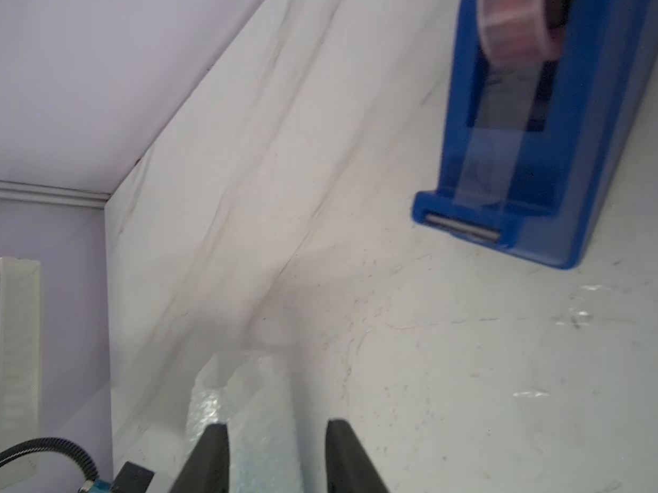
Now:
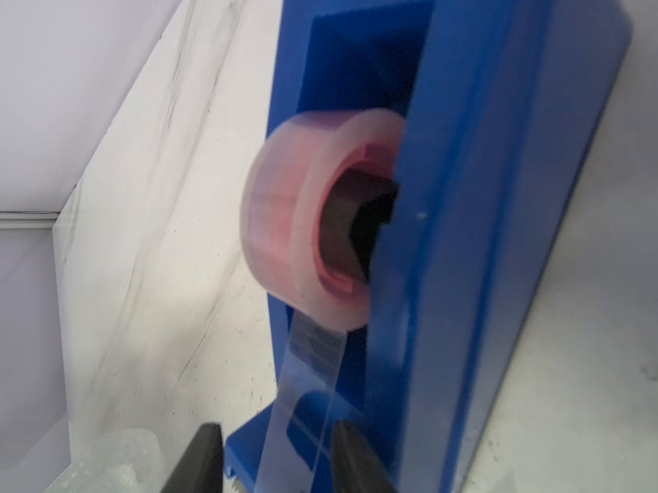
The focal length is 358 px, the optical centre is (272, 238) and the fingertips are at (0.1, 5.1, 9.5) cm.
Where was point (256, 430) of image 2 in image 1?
[451, 166]
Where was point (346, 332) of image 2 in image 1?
[543, 65]
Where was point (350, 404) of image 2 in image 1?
[534, 132]
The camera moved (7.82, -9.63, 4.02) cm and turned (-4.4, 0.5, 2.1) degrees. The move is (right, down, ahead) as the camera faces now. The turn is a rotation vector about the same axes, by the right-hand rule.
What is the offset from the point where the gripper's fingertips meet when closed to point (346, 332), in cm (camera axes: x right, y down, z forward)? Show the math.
In image 1: (543, 65)
Lens distortion: small
Corrected for the turn = (543, 65) rotated by (4.4, -0.5, -2.1) degrees = (542, 21)
Parallax in y = 21 − 332 = -311 px
Pixels from centre = 21 − 238 = -217 px
Depth = (focal length × move down − pixels from centre × move ahead) / parallax = (358 × (-9.63) − (-217) × 4.02) / (-311) = (-3447.54 − (-872.34)) / (-311) = -2575.2 / (-311) = 8.3 cm
Right of the camera ≈ 1.7 cm
Down from the camera ≈ 2.0 cm
From the fingertips = (right, down, depth) − fingertips = (1.7, 2.0, 8.3) − (0.1, 5.1, 9.5) = (1.6, -3.1, -1.2) cm
Is that point where the fingertips would close? no
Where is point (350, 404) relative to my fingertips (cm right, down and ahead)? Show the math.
In image 1: (534, 132)
Lens distortion: small
Corrected for the turn = (534, 132) rotated by (4.4, -0.5, -2.1) degrees = (532, 92)
Parallax in y = 92 − 404 = -312 px
Pixels from centre = 92 − 238 = -146 px
Depth = (focal length × move down − pixels from centre × move ahead) / parallax = (358 × (-9.63) − (-146) × 4.02) / (-312) = (-3447.54 − (-586.92)) / (-312) = -2860.62 / (-312) = 9.2 cm
Right of the camera ≈ 2.0 cm
Down from the camera ≈ 4.0 cm
From the fingertips = (right, down, depth) − fingertips = (2.0, 4.0, 9.2) − (0.1, 5.1, 9.5) = (1.9, -1.1, -0.3) cm
Is that point where the fingertips would close? maybe
